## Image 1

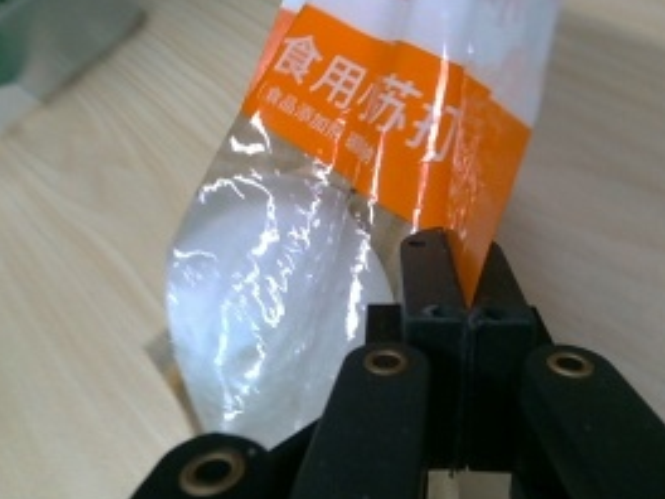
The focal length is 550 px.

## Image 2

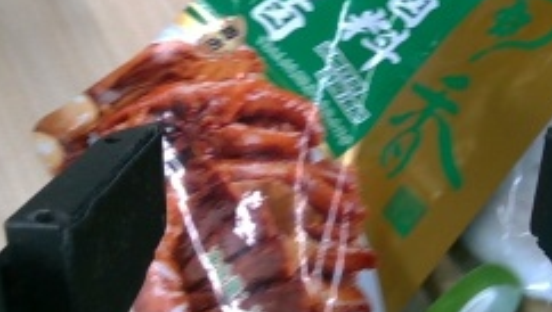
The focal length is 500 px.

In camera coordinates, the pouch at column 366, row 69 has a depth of 0.20 meters.
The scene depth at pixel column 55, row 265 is 0.06 meters.
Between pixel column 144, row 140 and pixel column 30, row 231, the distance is 0.03 meters.
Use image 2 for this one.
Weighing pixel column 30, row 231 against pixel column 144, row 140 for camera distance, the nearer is pixel column 30, row 231.
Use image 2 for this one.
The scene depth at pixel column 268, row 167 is 0.19 meters.
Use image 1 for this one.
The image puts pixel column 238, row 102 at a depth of 0.26 meters.
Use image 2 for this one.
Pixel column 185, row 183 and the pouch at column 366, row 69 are 0.09 meters apart.
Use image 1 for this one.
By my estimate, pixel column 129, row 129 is 0.28 meters from the camera.
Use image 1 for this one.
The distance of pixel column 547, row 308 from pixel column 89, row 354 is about 0.17 meters.
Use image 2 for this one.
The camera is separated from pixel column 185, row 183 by 0.20 meters.
